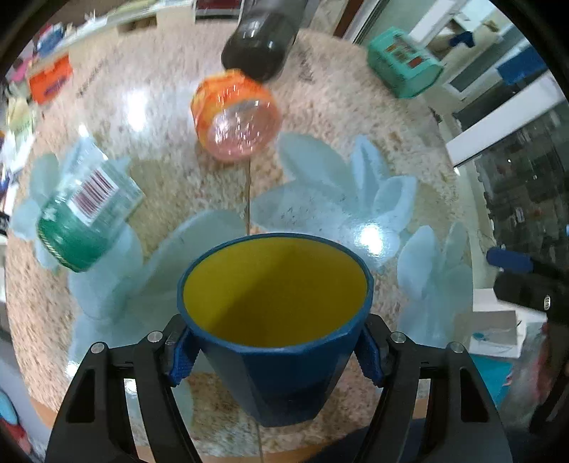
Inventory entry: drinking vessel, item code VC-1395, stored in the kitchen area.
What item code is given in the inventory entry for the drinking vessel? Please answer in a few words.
VC-1395
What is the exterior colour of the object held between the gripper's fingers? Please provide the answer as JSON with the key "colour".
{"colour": "blue"}
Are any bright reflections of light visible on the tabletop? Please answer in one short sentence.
Yes, bright reflections are visible on the tabletop.
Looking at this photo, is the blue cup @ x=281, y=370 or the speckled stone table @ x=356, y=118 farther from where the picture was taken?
speckled stone table
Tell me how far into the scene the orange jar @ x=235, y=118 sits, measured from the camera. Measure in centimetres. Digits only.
14
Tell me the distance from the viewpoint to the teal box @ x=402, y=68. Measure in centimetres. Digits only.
20
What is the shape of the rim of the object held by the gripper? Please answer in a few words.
Rounded, roughly oval
